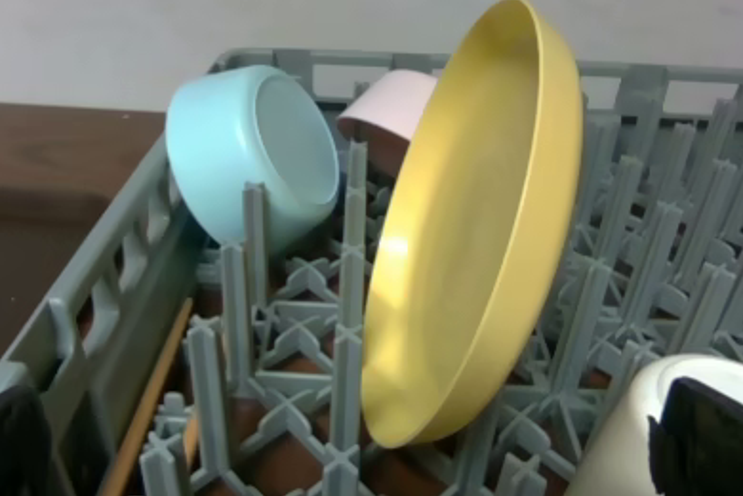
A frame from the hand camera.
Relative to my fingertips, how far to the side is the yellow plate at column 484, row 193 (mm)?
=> Probably 65mm to the right.
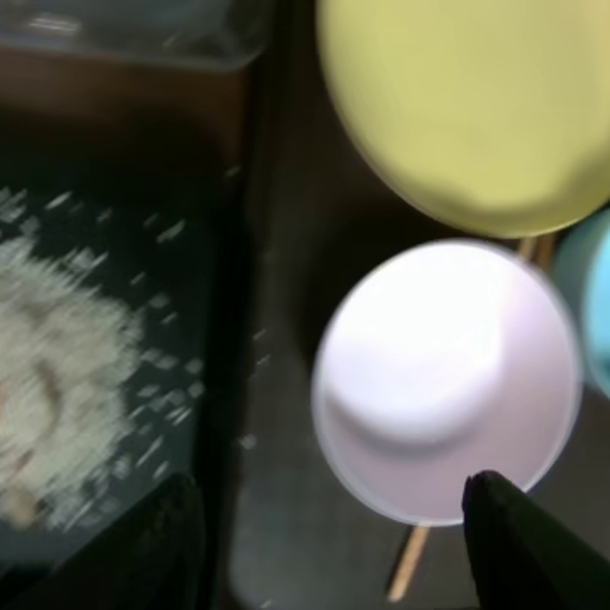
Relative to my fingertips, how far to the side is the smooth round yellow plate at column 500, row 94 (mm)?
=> Probably 87mm to the right.
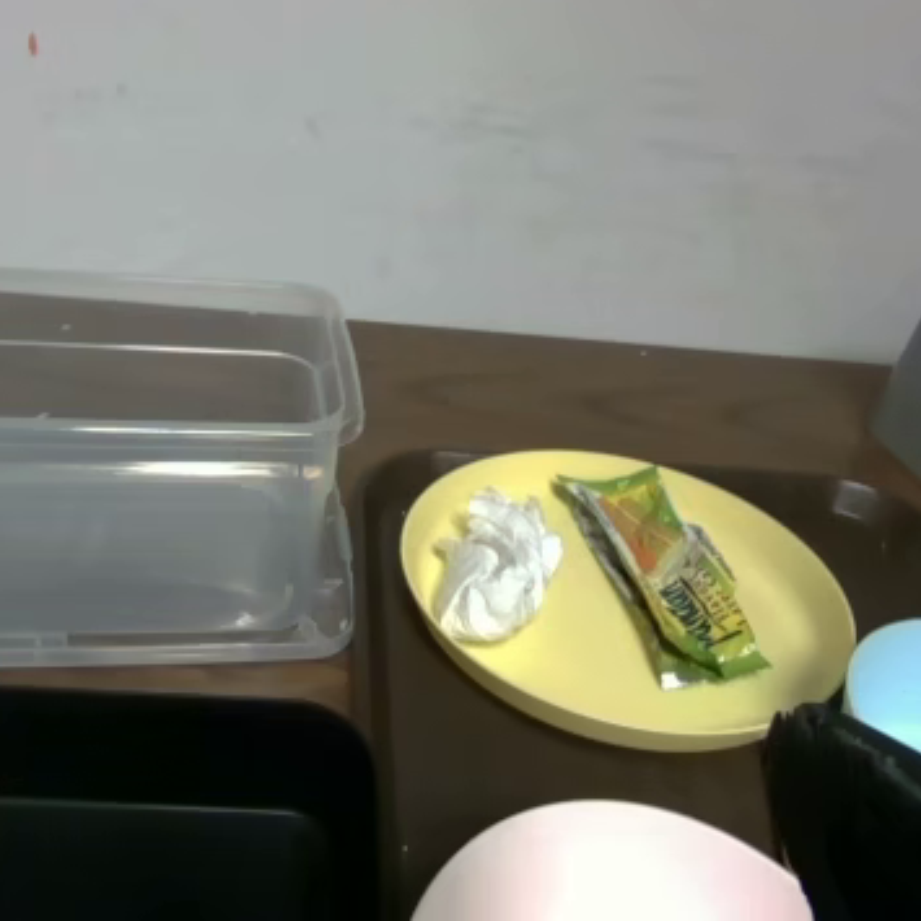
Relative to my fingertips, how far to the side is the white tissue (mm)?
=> Probably 56mm to the right.
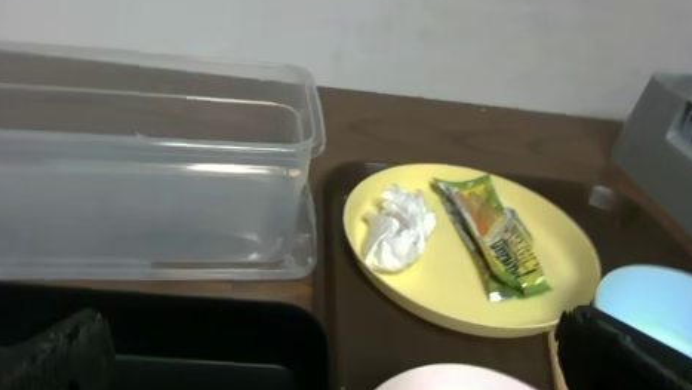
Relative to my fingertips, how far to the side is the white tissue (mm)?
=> Probably 52mm to the right.
